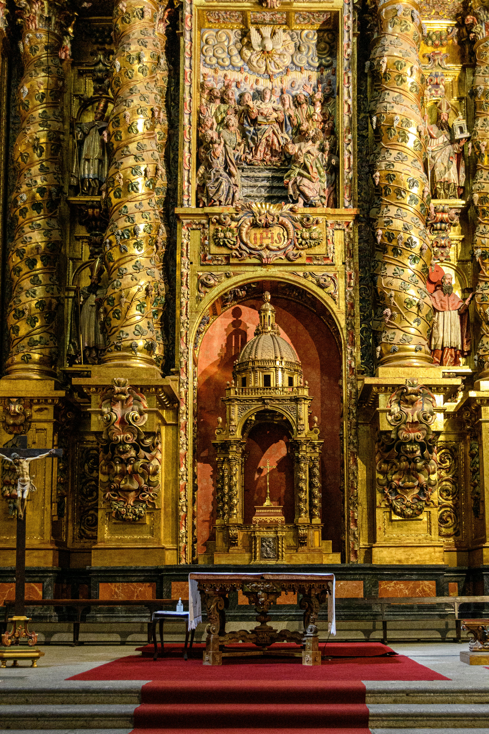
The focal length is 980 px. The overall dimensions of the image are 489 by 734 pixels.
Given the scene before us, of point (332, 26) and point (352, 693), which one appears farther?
point (332, 26)

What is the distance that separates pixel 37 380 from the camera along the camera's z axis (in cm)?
1611

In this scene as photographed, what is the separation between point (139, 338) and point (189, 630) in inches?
230

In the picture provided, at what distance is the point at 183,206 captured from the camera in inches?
671

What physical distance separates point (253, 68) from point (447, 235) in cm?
469

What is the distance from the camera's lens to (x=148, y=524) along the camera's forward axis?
1527 cm

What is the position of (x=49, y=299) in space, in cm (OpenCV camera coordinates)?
(-332, -114, 1673)

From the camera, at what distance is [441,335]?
16.9 meters

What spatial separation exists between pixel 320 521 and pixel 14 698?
26.0 ft

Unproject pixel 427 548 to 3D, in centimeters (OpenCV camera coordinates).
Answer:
(282, 279, 1509)

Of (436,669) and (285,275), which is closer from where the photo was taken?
(436,669)

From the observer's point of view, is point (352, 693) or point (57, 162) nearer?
point (352, 693)

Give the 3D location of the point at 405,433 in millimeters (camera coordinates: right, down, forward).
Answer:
(2464, 1014, 15016)

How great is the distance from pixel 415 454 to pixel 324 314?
3.24 m

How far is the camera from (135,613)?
14.8 meters

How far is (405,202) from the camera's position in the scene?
16375mm

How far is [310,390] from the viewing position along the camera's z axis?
55.8 ft

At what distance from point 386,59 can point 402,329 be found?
476 cm

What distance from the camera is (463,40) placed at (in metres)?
18.2

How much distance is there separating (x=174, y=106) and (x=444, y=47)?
515 centimetres

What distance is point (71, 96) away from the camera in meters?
18.1
